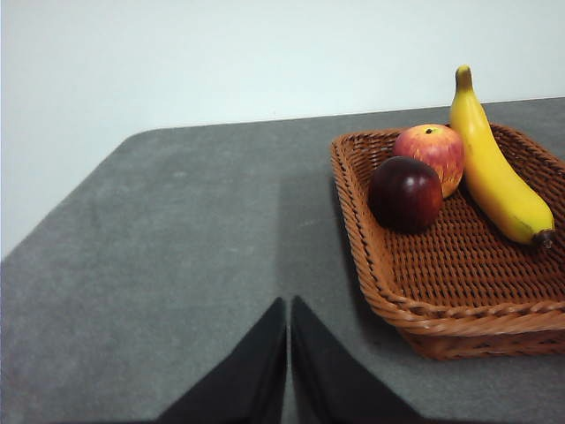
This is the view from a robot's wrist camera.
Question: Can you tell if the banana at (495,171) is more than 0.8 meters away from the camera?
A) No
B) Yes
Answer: A

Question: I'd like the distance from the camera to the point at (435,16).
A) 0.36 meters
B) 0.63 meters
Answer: B

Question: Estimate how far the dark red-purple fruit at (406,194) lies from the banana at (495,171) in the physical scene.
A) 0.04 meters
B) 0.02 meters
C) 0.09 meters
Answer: C

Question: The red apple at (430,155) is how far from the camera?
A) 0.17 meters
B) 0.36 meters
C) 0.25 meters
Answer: B

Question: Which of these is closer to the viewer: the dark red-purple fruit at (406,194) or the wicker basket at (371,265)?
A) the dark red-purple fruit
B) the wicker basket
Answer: B

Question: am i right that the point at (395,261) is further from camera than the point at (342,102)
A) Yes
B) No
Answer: B

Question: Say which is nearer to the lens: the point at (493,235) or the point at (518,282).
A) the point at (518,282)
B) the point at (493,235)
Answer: A

